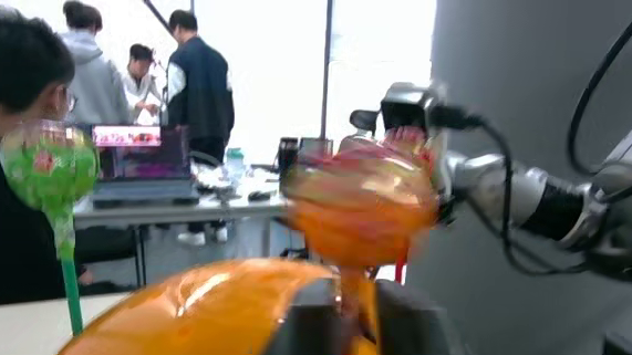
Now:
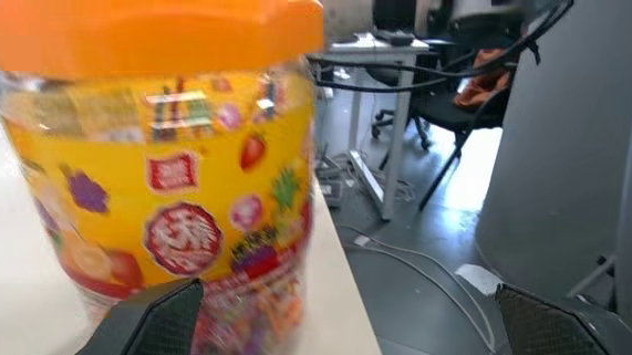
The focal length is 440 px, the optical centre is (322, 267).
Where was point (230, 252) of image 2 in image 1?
out of view
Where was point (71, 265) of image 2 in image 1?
out of view
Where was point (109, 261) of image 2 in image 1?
out of view
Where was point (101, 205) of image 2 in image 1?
out of view
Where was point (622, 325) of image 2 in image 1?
on the gripper
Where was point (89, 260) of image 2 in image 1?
out of view
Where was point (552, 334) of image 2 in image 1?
on the gripper
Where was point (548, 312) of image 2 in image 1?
on the gripper
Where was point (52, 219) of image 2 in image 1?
out of view
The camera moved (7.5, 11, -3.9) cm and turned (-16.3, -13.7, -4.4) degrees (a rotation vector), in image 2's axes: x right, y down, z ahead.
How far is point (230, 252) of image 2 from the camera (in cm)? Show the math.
Match in image 1: out of view, so can't triangulate
Depth by eye ≈ 17.5 cm
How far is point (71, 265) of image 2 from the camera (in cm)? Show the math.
Match in image 1: out of view, so can't triangulate
Depth by eye ≈ 18.1 cm
